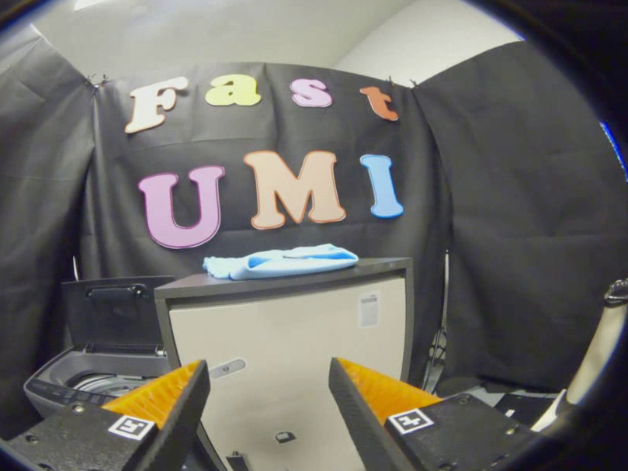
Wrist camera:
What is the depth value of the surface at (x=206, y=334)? about 27.6 cm
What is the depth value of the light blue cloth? about 32.7 cm
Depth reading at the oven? I can't answer that: there isn't an oven in the photo.
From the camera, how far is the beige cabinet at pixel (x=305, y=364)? about 31.4 cm
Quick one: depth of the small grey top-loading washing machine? about 33.4 cm
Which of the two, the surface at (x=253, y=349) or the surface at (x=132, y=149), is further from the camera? the surface at (x=132, y=149)
